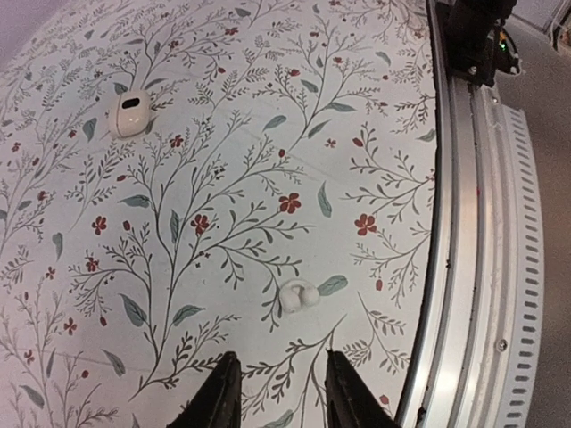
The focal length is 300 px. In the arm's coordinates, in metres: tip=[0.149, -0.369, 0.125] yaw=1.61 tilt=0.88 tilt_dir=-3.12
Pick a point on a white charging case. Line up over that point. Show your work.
White charging case: pixel (129, 113)
Going straight down, the gripper lands at: (280, 352)
Gap right in the image ≈ -0.144 m
Gap up in the image ≈ 0.199 m
Image right, in the arm's axes = (cos(yaw), sin(yaw)) = (cos(1.61), sin(1.61)) = (-0.039, 0.999)
Image up, in the arm's axes = (-sin(yaw), cos(yaw)) = (-0.999, -0.039)
Move = gap right × image right + gap up × image up = -0.144 × (-0.039, 0.999) + 0.199 × (-0.999, -0.039) = (-0.193, -0.152) m
Goal = tip + move = (0.149, -0.369) + (-0.193, -0.152) = (-0.044, -0.521) m
Distance to move = √((-0.193)² + (-0.152)²) = 0.246 m
Lined up before moving (within 0.02 m)? 0.246 ≥ 0.02, so no
